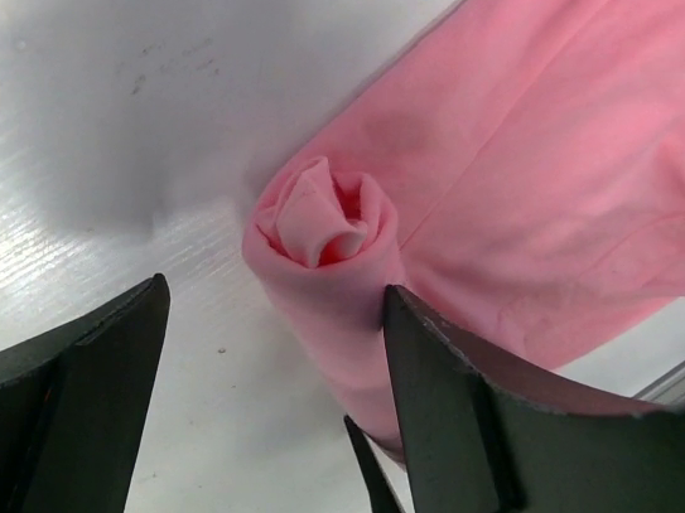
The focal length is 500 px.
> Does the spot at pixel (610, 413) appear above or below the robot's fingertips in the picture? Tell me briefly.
The spot at pixel (610, 413) appears below the robot's fingertips in the picture.
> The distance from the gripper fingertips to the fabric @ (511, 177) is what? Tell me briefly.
Distance from the fingertips to the fabric @ (511, 177): 11.3 centimetres.
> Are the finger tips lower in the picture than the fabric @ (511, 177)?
Yes.
